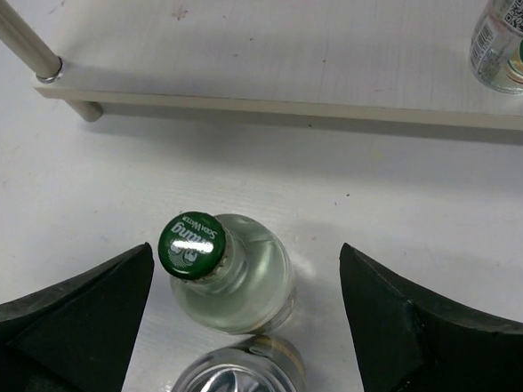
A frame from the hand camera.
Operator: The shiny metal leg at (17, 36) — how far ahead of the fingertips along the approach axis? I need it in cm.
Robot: 20.0cm.
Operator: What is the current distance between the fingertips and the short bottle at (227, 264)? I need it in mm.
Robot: 13mm.
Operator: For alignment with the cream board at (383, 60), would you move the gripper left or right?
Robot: Right.
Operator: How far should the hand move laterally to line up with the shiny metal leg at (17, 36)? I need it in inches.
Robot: Left: 7.4in.
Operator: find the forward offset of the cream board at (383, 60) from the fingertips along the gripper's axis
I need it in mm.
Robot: 178mm.
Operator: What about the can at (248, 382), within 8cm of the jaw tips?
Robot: Yes.
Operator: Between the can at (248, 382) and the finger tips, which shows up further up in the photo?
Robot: The finger tips.
